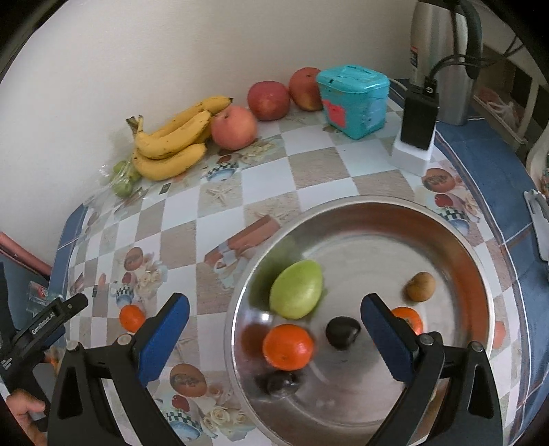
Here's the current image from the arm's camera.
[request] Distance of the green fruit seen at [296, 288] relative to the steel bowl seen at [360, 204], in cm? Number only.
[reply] 9.4
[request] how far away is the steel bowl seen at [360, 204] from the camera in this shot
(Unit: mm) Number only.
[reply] 178
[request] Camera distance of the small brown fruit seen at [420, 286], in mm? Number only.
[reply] 141
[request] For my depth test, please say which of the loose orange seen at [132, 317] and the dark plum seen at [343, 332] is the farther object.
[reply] loose orange
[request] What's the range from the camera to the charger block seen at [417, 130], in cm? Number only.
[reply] 17.0
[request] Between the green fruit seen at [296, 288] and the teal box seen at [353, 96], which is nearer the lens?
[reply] green fruit
